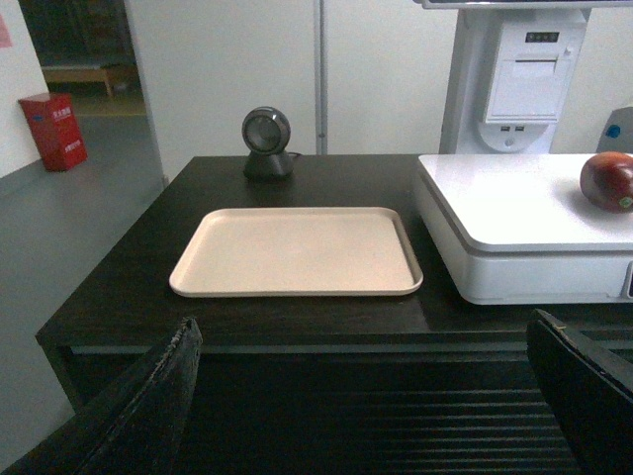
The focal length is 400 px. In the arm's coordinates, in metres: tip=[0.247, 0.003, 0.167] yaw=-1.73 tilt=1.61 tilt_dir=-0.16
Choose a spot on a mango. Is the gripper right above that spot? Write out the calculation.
Mango: pixel (608, 180)
Spot straight below the gripper: below the image
Offset right in the image ≈ 0.288 m
Offset up in the image ≈ 0.317 m
Image right, in the arm's axes = (cos(yaw), sin(yaw)) = (cos(-1.73), sin(-1.73)) = (-0.159, -0.987)
Image up, in the arm's axes = (-sin(yaw), cos(yaw)) = (0.987, -0.159)
Move = offset right × image right + offset up × image up = 0.288 × (-0.159, -0.987) + 0.317 × (0.987, -0.159) = (0.267, -0.335) m
Goal = tip + move = (0.247, 0.003) + (0.267, -0.335) = (0.514, -0.332) m
Length of the move = √(0.267² + (-0.335)²) = 0.428 m
Lined up (within 0.02 m)? 0.428 ≥ 0.02, so no
